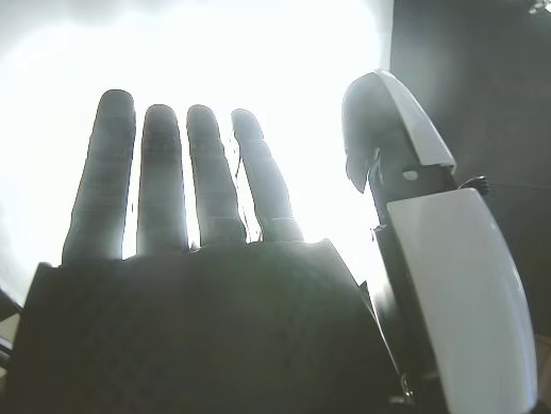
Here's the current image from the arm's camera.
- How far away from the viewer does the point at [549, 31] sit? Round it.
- That's 62 cm.
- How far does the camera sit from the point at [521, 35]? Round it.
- 65 cm, roughly.
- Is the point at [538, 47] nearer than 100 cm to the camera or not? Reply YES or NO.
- YES.
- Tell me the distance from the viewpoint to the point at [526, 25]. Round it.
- About 64 cm from the camera.
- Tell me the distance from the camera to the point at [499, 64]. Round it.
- Close to 69 cm.
